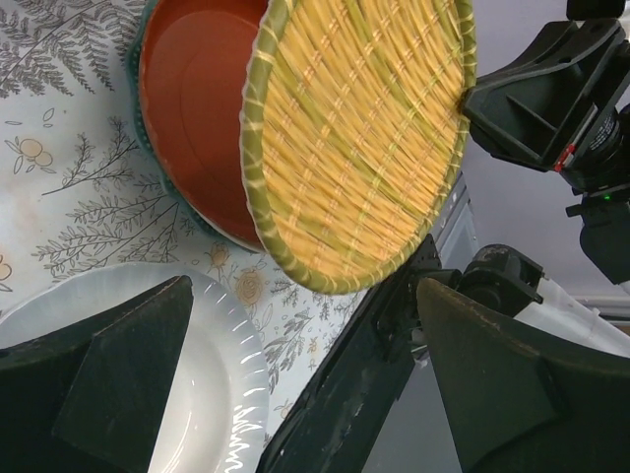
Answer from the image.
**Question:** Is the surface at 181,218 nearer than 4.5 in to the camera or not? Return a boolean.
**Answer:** false

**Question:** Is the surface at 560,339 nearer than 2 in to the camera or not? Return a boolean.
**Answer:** false

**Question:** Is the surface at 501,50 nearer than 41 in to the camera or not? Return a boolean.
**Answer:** true

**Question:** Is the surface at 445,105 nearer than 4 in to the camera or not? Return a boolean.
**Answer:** false

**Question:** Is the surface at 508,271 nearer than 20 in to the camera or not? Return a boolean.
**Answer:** true

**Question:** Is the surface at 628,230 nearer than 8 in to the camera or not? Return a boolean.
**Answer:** false

